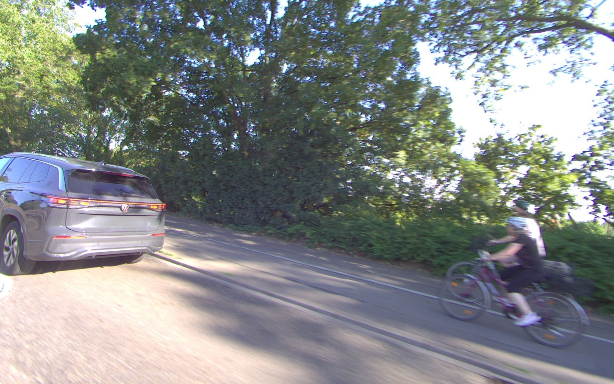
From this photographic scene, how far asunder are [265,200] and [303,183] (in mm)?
1353

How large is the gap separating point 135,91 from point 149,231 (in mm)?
6007

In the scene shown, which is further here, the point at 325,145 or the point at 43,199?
the point at 325,145

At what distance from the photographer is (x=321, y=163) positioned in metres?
9.51

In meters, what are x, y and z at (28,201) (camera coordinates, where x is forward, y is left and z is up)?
(4.05, 3.59, -0.01)

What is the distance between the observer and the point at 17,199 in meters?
4.23

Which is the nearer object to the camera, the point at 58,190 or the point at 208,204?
the point at 58,190

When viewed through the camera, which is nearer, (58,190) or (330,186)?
(58,190)

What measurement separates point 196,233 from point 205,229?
0.64 metres

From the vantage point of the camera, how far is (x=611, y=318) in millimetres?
5585

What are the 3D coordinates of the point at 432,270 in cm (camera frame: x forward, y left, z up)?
(760, -299, -161)

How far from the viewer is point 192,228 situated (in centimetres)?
1033

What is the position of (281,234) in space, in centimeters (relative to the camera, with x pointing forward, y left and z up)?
(996, 86, -103)

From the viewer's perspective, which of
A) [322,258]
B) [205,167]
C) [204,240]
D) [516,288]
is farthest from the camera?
[205,167]

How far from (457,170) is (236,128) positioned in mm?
8629

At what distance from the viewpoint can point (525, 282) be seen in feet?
13.6

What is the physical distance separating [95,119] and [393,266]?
988 inches

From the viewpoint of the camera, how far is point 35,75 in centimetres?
2127

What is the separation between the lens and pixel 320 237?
30.2ft

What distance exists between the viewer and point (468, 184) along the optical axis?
9.08m

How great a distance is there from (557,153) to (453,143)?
471 centimetres

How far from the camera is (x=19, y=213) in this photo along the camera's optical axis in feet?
13.4

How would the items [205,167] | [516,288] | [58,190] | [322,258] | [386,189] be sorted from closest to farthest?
[58,190] → [516,288] → [322,258] → [386,189] → [205,167]
